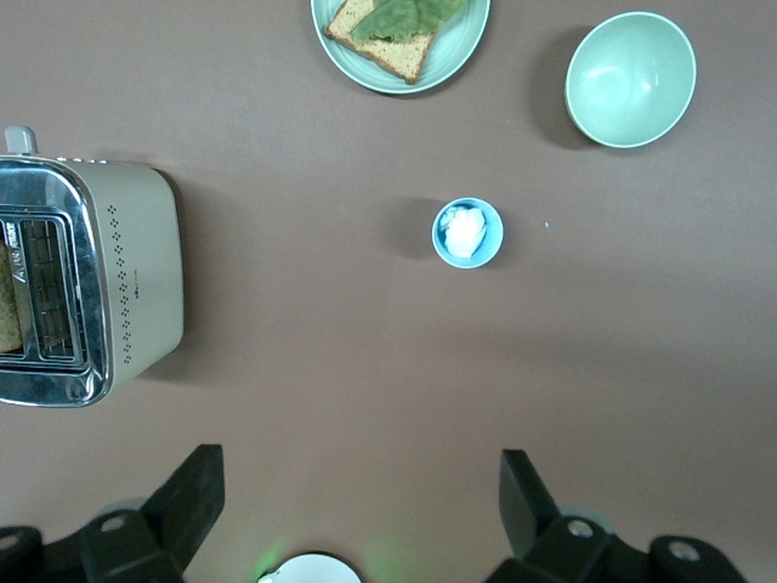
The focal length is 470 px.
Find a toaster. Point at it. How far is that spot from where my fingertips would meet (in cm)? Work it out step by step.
Where the fingertips would meet: pixel (362, 474), depth ≈ 16.4 cm
Toaster: pixel (90, 242), depth ≈ 44.3 cm
Forward = object depth - fingertip depth = 44.3 - 16.4 = 27.9 cm
Right of the fingertips ≈ -27.6 cm
Down from the fingertips ≈ -11.4 cm
Distance = √(forward² + right² + down²) = √(27.9² + (-27.6)² + (-11.4)²) = 40.9 cm
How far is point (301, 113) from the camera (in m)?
0.569
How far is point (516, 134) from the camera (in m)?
0.563
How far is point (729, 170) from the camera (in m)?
0.559
